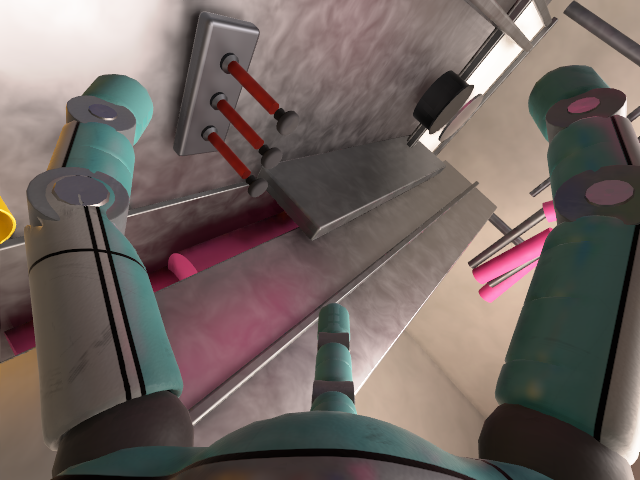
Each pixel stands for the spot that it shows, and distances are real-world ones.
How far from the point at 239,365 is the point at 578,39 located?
259.7 centimetres

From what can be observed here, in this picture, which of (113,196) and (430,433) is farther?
(430,433)

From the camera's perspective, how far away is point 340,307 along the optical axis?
0.602 feet

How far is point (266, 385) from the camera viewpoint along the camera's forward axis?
50.6cm

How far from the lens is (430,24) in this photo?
2.745 feet

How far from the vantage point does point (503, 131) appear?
227.9cm

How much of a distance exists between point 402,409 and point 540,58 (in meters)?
2.833

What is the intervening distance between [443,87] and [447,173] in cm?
53.9

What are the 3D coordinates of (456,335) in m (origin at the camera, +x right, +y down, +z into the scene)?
(1.311, 0.917, 3.041)

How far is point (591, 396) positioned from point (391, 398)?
3120mm

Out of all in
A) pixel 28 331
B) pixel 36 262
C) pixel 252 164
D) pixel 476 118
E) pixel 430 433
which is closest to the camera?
pixel 36 262

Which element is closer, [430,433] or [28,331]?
[28,331]

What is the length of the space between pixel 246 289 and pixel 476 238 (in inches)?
98.34

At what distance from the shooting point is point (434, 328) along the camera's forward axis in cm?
316.3

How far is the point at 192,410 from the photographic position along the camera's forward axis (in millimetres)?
421

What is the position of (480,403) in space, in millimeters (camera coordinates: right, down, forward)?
(1585, 1615, 3127)

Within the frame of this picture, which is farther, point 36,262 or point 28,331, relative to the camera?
point 28,331

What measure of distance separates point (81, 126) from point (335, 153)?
94.3cm

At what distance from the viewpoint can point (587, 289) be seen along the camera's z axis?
0.053 m

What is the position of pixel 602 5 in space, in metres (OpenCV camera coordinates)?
(1.606, -1.333, 1.800)

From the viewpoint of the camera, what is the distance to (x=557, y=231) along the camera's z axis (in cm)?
6.4

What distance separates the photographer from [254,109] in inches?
24.35

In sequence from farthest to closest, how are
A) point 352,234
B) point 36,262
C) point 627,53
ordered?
point 627,53 > point 352,234 > point 36,262
